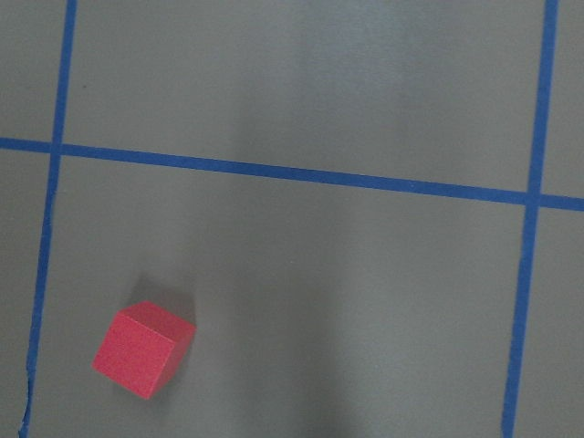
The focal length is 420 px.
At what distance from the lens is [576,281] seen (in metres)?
0.33

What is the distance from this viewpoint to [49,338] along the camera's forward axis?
1.228 ft

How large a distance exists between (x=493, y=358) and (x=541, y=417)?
0.06 m

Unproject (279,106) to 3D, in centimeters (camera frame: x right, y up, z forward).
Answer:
(-1.1, 9.3, 35.4)

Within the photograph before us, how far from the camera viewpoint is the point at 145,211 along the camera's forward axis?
1.200ft

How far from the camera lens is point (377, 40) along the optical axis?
345 millimetres

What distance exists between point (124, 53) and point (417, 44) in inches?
9.85

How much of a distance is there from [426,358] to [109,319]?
10.70 inches

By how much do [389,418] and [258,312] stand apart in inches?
5.39

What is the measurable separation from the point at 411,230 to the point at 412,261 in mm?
25

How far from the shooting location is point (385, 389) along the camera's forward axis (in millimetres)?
344

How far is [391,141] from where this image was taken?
0.34 metres

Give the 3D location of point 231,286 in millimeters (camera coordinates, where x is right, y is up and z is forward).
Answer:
(-52, -58, 357)

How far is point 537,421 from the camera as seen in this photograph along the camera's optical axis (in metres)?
0.33

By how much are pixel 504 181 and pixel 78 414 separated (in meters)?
0.41

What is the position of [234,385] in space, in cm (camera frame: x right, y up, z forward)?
(-4.9, -14.2, 35.7)

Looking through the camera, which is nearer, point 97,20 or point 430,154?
point 430,154

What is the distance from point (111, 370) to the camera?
1.032ft

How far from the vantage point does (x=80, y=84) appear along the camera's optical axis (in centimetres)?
37.3

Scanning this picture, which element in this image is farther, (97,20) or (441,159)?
(97,20)
